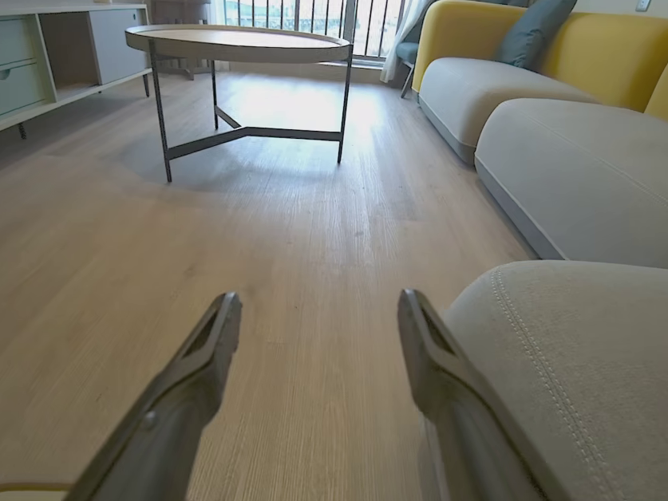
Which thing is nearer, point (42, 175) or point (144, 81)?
point (42, 175)

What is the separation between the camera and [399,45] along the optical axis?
292.2cm

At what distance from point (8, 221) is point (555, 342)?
1.34 m

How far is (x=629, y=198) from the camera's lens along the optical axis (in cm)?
74.3

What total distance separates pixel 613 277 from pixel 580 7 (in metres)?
2.61

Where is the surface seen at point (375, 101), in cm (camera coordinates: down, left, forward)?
(-98.6, -27.5, 259.1)

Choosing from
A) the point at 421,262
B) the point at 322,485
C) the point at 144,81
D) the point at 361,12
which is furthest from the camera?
the point at 361,12

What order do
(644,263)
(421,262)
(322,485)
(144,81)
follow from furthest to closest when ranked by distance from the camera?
(144,81)
(421,262)
(644,263)
(322,485)

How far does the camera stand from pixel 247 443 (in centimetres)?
59.8

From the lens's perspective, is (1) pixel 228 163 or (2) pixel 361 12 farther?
(2) pixel 361 12

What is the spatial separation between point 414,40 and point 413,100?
24.04 inches

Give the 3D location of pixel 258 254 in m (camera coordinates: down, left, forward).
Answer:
(0.012, 0.199, 1.023)

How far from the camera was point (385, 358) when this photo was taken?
2.500ft

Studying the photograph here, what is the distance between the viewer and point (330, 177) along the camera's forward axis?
58.10 inches

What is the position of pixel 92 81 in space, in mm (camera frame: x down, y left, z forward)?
(-794, 1133, 1755)

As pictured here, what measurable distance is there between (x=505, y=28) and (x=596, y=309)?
240.9 centimetres

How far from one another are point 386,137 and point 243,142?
70.1cm

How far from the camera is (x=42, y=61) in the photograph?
1.40 meters

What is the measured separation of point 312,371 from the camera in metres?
0.72

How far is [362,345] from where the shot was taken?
0.79 meters

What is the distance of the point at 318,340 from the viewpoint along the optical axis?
2.586 ft

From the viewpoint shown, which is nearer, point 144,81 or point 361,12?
point 144,81

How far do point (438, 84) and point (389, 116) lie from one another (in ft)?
1.09
